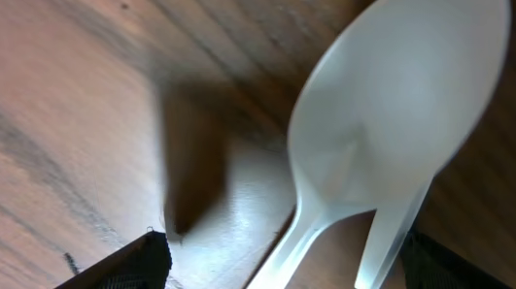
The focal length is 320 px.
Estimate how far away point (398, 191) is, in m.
0.088
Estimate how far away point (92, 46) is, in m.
0.082
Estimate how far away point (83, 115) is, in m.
0.089
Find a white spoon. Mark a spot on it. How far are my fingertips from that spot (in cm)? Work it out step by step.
Where the fingertips would meet: at (279, 249), depth ≈ 9.5 cm
White spoon: at (397, 92), depth ≈ 7.7 cm
Ahead = object depth - fingertip depth = 7.7 - 9.5 = -1.8 cm
Right of the fingertips ≈ 2.9 cm
Down from the fingertips ≈ -4.5 cm
Straight-line distance = √(ahead² + right² + down²) = √((-1.8)² + 2.9² + (-4.5)²) = 5.6 cm
